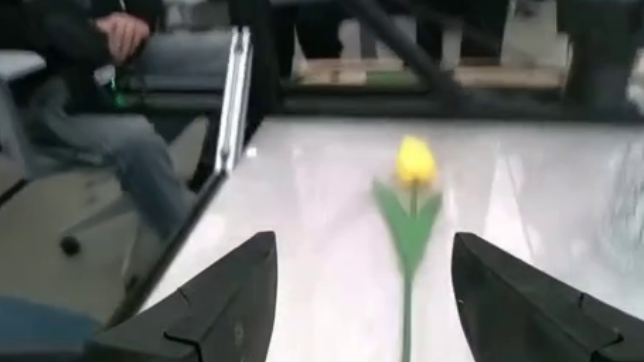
In this picture, how far from the camera is the seated person at pixel column 108, row 47?
Options: 56.7 centimetres | 101.2 centimetres
56.7 centimetres
Now determine: the point at column 278, row 40 or the stem at pixel column 405, row 330, which is farther from the camera?
Options: the stem at pixel column 405, row 330 | the point at column 278, row 40
the point at column 278, row 40
Depth-wise, the point at column 244, row 327 or the point at column 473, row 129: which comes first?
Options: the point at column 244, row 327 | the point at column 473, row 129
the point at column 244, row 327
Looking at this photo, what's the depth of the point at column 481, row 187?
Options: 61.7 centimetres | 39.7 centimetres
39.7 centimetres
Ranking the point at column 81, row 108 and the point at column 460, row 95 by distance from the camera, which comes out farther?
Options: the point at column 460, row 95 | the point at column 81, row 108
the point at column 81, row 108
how far between the point at column 278, row 40 and the seated person at pixel column 108, row 47
Options: 23.0 centimetres | 66.0 centimetres | 39.0 centimetres
23.0 centimetres
Give me the depth of the point at column 631, row 48.
Options: 26.5 centimetres | 41.9 centimetres
41.9 centimetres
Not the pixel distance, the real one: how far is the point at column 81, row 108 from the stem at pixel column 405, row 330?
Options: 49.7 centimetres | 10.3 centimetres | 17.4 centimetres | 29.4 centimetres
49.7 centimetres
